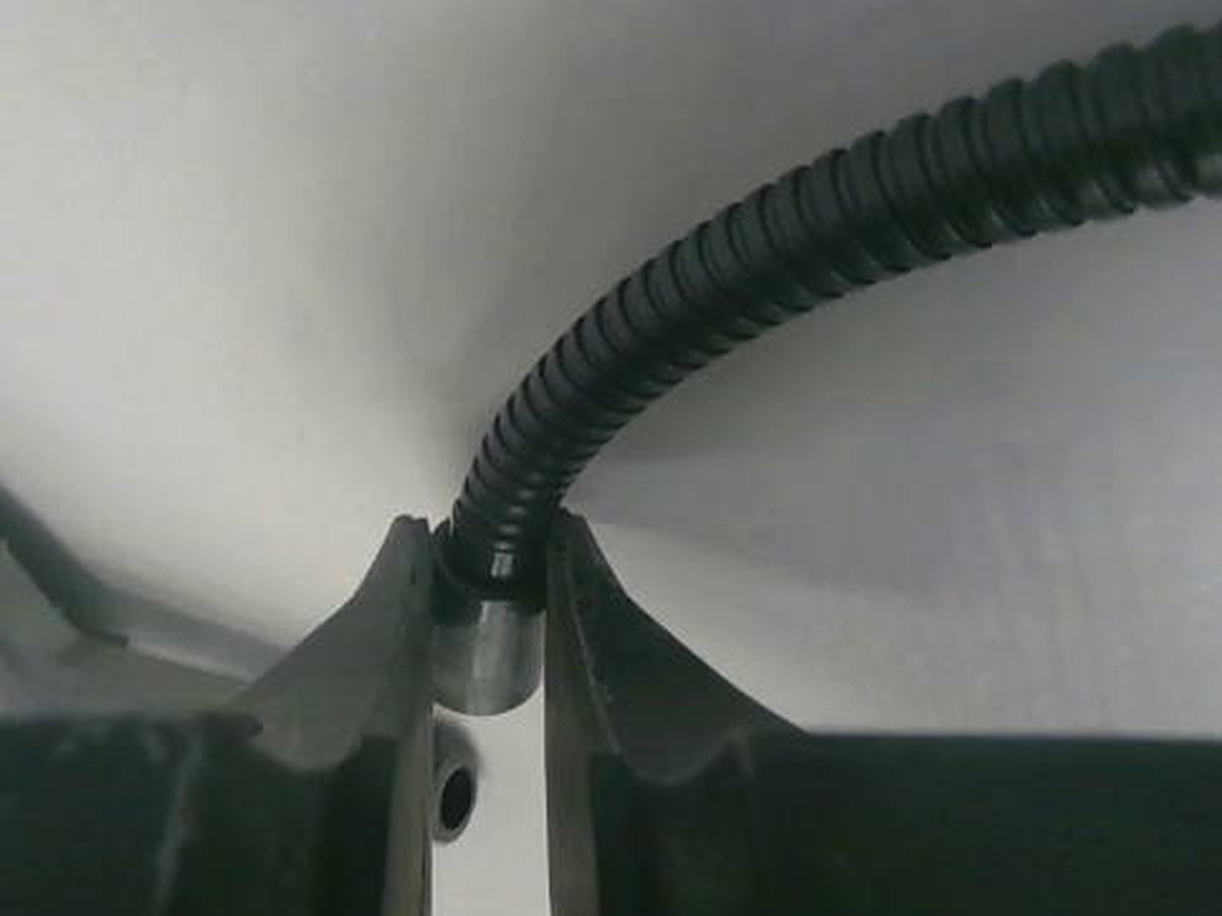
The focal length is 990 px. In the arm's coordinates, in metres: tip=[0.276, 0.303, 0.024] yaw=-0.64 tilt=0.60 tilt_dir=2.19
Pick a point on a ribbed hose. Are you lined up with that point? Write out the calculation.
Ribbed hose: at (1200, 112)
Spot straight below the gripper: (550, 474)
Error right in the image: about 0.062 m
Error up in the image: about 0.080 m
Image right, in the arm's axes = (cos(yaw), sin(yaw)) = (cos(-0.64), sin(-0.64)) = (0.802, -0.597)
Image up, in the arm's axes = (-sin(yaw), cos(yaw)) = (0.597, 0.802)
Move = error right * image right + error up * image up = 0.062 * (0.802, -0.597) + 0.080 * (0.597, 0.802) = (0.097, 0.027) m
New position = tip + move = (0.276, 0.303) + (0.097, 0.027) = (0.373, 0.330) m
Length of the move = sqrt(0.097^2 + 0.027^2) = 0.101 m
Lined up (within 0.02 m)? 0.101 >= 0.02, so no
